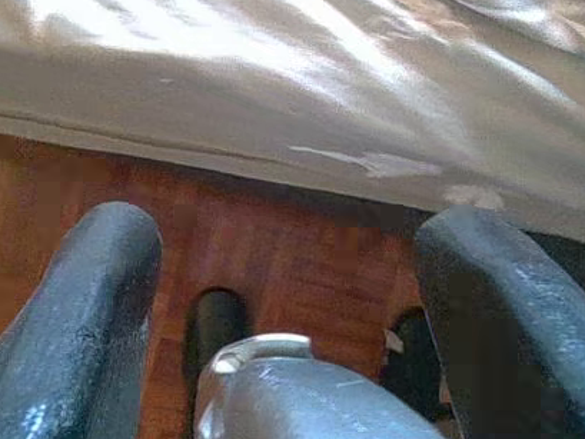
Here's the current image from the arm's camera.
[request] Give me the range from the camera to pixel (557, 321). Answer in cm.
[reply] 6.9cm
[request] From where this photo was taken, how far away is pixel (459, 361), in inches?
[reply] 3.6in
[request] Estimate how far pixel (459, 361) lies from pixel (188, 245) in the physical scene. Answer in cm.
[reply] 60.6cm
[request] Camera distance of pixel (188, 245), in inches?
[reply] 26.7in
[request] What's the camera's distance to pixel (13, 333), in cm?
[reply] 6.3cm
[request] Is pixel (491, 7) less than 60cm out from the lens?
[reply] Yes
